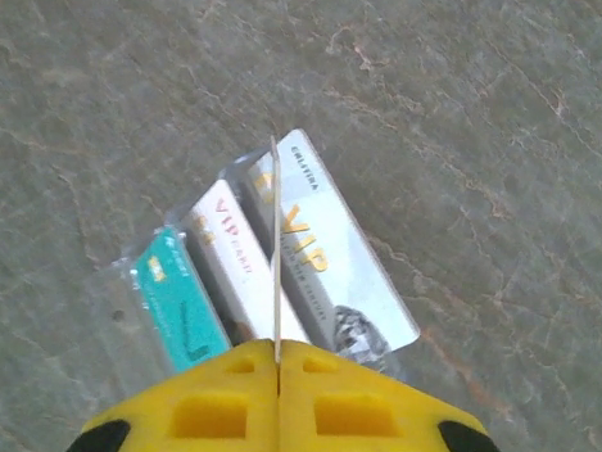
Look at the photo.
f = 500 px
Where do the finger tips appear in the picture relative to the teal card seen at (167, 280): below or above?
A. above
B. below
B
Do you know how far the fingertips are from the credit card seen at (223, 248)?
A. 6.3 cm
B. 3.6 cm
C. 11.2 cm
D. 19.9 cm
C
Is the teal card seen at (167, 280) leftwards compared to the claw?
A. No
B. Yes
B
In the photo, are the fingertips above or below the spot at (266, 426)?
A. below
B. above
B
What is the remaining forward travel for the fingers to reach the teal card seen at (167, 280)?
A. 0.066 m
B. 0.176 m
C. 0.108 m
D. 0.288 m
C
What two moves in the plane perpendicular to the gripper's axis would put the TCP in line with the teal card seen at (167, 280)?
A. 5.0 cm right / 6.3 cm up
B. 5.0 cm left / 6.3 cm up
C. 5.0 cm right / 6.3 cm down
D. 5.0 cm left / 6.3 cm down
D
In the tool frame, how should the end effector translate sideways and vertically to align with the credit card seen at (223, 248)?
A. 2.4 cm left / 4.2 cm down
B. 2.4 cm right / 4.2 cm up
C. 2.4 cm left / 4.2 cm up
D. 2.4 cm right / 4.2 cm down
A
